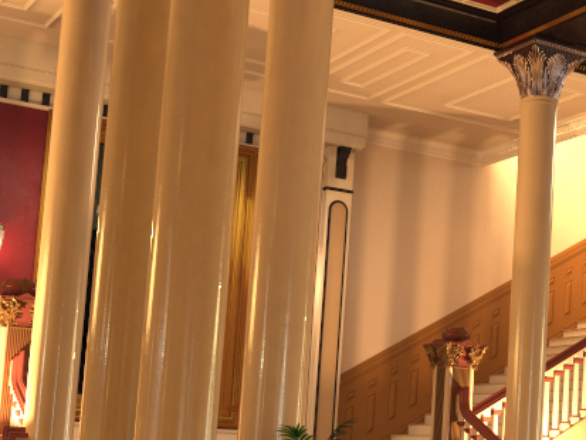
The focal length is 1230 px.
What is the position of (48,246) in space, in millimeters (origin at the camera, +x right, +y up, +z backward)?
(-1737, -209, -9417)

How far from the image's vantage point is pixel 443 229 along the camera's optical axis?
16949mm

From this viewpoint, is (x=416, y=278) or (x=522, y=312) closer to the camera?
(x=522, y=312)

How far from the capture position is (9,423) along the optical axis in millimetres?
10306

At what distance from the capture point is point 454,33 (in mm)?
11695

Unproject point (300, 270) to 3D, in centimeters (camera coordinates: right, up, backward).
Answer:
(6, -27, -661)

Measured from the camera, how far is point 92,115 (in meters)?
9.64

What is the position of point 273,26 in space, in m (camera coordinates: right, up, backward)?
(-0.10, 1.04, -6.92)

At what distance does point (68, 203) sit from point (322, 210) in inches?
266

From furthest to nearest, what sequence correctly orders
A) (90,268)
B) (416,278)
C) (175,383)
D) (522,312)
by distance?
(416,278), (90,268), (522,312), (175,383)

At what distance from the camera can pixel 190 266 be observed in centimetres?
548

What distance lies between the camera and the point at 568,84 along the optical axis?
46.1ft

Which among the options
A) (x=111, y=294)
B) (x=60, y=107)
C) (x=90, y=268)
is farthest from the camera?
(x=90, y=268)

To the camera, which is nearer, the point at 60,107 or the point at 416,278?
the point at 60,107

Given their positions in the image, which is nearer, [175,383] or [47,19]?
[175,383]

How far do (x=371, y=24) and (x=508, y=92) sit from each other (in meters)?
2.61

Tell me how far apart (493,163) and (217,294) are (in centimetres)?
1239

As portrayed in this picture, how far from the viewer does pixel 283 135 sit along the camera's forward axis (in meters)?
6.73

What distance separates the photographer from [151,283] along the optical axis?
5543mm

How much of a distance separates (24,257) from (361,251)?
4347 millimetres

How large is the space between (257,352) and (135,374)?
0.69 m

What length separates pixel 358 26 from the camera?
1283 centimetres

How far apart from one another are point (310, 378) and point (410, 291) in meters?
2.01
